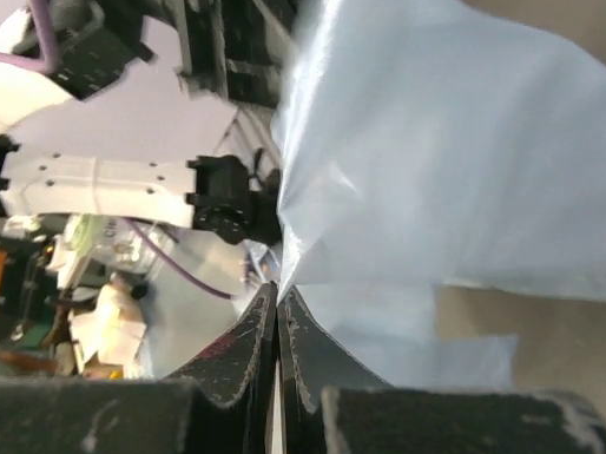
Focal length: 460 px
> Along the viewing direction, how far away is the spot at pixel 26,309?
2.042 m
> How far from the camera would you say the spot at pixel 38,92 is?
0.340 m
> How much distance separates the camera from the spot at pixel 603,4?
0.368 m
